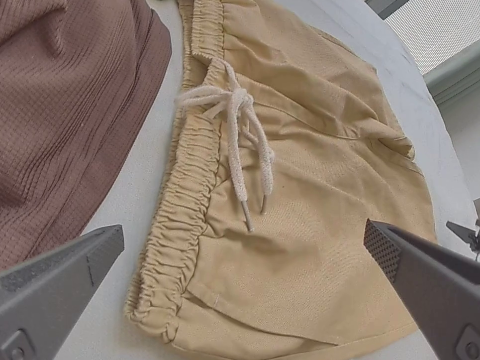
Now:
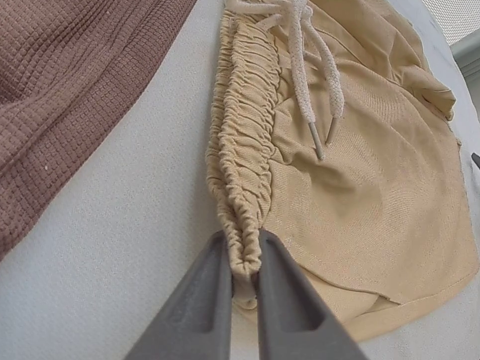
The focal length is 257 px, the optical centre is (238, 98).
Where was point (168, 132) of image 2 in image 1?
[131, 214]
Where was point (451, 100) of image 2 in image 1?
[408, 145]
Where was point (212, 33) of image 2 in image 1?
[169, 122]
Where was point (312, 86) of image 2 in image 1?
[247, 168]
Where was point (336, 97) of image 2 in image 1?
[267, 178]
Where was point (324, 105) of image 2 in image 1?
[258, 183]
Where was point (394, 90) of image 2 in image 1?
[342, 150]
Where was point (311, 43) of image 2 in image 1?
[251, 127]
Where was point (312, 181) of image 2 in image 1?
[243, 248]
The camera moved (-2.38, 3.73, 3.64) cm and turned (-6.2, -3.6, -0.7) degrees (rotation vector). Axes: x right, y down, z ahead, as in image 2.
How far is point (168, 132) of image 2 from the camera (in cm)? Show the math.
Same point in image 1: (131, 214)
Lens distortion: too large to triangulate
Estimated depth ~ 11.0 cm
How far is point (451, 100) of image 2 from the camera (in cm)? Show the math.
Same point in image 1: (408, 145)
Lens distortion: too large to triangulate
Estimated depth ~ 31.7 cm
